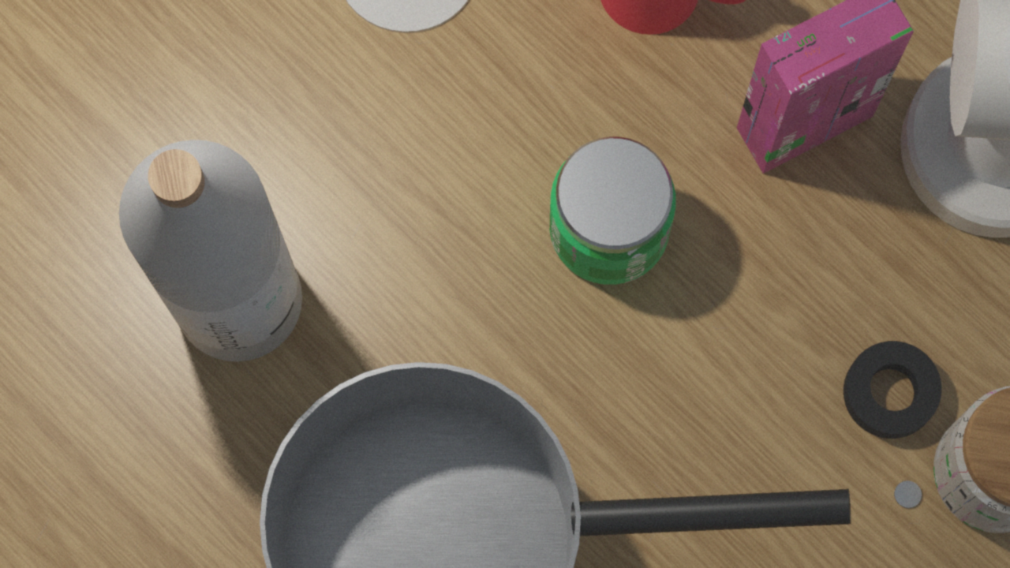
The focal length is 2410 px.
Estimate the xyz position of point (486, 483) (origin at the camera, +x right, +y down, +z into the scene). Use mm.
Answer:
(-12, 134, 1618)

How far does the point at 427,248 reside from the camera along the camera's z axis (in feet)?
5.445

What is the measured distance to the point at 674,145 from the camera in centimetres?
167.5

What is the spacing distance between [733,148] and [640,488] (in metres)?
0.248

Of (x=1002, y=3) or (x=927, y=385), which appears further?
(x=927, y=385)

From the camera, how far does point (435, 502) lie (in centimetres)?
161.5

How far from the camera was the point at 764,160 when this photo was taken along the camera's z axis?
164.7cm

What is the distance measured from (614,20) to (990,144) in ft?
0.946

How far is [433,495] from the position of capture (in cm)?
161.6

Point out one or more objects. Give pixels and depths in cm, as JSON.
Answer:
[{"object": "jar", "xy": [611, 210], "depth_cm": 156.7}]

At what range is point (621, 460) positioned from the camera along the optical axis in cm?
162.5

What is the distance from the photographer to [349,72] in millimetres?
1689

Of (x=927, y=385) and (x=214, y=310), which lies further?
(x=927, y=385)

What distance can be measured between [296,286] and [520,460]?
19.0 cm

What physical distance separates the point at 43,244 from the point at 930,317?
24.09 inches

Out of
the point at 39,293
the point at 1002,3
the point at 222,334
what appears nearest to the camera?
the point at 1002,3

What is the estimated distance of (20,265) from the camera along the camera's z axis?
65.30 inches

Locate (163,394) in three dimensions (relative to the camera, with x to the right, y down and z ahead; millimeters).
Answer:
(-232, 75, 1637)
